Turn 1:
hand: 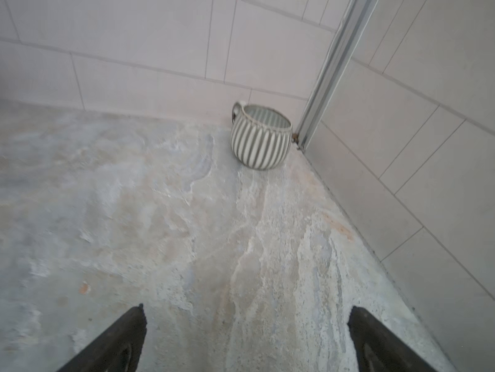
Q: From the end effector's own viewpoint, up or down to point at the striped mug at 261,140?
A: up
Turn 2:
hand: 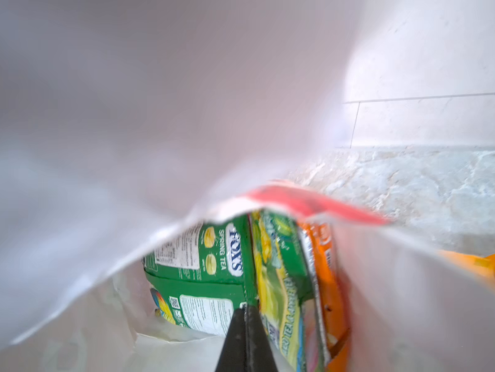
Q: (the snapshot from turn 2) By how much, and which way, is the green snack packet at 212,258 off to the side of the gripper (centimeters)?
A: left: 2.8
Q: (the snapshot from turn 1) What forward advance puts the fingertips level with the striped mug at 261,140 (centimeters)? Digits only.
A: 25.4
